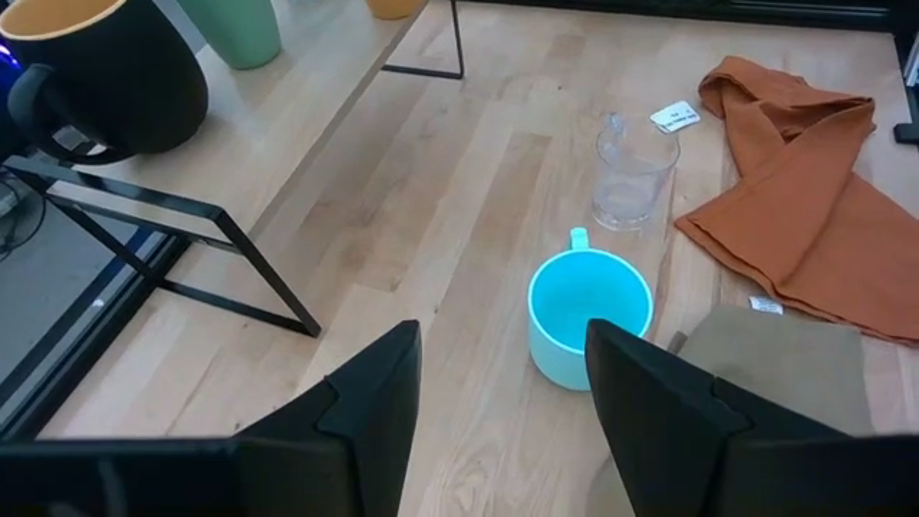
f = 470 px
Query: Imagine arms parked at each side of the frame. Which arm, left or right, would need to stretch less to reach the black mug @ x=112, y=78?
Result: Left.
Query: Is the handle @ x=33, y=88 closest to the left or right edge of the photo?
Result: Left.
Query: Starting from the centre of the picture, which direction leads toward the handle @ x=33, y=88, right or left?
Result: Left.
Query: If y increases upward from the bottom of the image, is the y of the handle @ x=33, y=88 minus the y of the light blue mug @ x=589, y=286 negative or positive?
Result: Positive.
Query: Sweeping a sheet leftward across the whole view, which ends up covered first: the black mug @ x=112, y=78 or the light blue mug @ x=589, y=286?
Result: The light blue mug.
